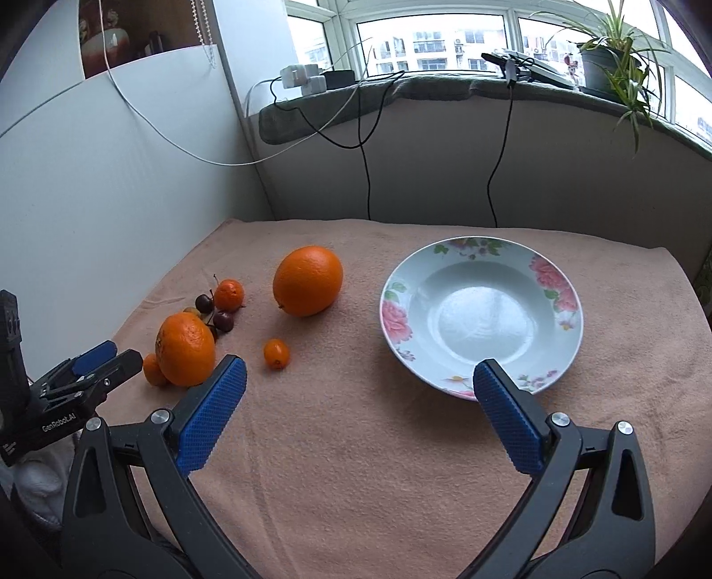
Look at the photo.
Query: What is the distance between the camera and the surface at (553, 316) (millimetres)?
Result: 191
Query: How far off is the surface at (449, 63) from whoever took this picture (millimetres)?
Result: 836
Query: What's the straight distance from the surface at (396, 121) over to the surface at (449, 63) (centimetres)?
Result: 85
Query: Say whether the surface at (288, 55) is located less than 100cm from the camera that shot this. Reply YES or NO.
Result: YES.
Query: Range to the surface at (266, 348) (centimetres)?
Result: 23
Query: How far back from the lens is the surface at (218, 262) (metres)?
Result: 0.39
